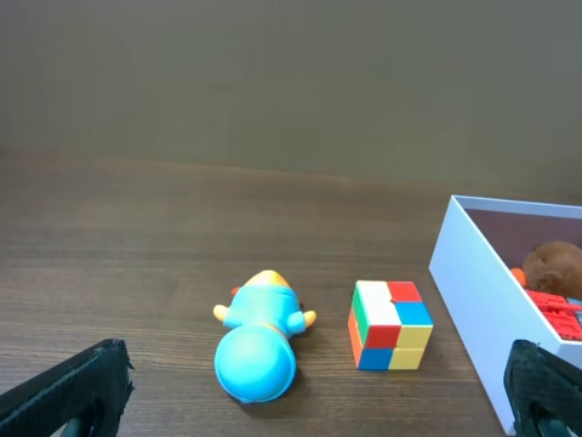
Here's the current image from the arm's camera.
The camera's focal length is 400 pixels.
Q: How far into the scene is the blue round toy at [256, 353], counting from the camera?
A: The depth is 9.9 inches.
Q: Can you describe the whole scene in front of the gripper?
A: A dark wood-grain surface holds a light blue rounded toy and a multicoloured puzzle cube, with a plain grey-brown background behind. On the right is an open pale box with a few items inside, including something brown and something red. Two black gripper fingers reach in from the lower corners.
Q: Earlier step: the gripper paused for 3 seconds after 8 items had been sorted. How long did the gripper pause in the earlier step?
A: It paused for 3 seconds.
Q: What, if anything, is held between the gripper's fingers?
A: Nothing
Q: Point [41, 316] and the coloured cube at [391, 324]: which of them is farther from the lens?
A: It's point [41, 316].
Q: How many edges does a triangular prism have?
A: Nine edges
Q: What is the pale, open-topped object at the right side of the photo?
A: It is a box with some items inside.
